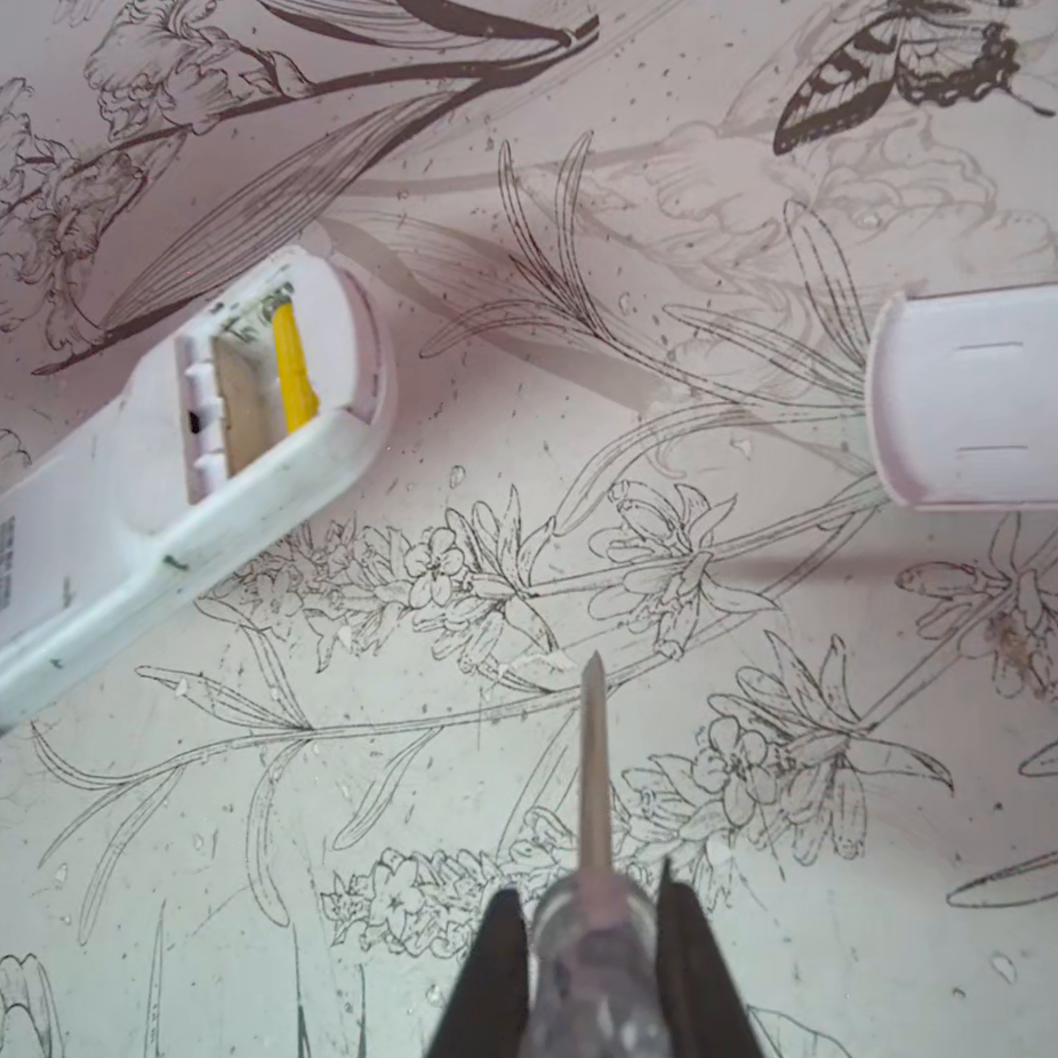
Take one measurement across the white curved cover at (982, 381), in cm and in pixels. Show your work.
Actual size ≈ 4.9 cm
Edge pixels: (981, 290), (985, 511)
Apparent size = √((985 - 981)² + (511 - 290)²) = 221 px
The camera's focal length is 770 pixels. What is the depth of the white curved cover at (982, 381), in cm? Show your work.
Distance = focal length · actual size / apparent size = 770 · 4.9 / 221 = 17.1 cm
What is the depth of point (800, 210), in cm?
20.8
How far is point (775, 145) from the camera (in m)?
0.215
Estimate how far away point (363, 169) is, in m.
0.279
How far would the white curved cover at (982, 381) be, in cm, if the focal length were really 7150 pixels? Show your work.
Distance = focal length · actual size / apparent size = 7150 · 4.9 / 221 = 158.5 cm
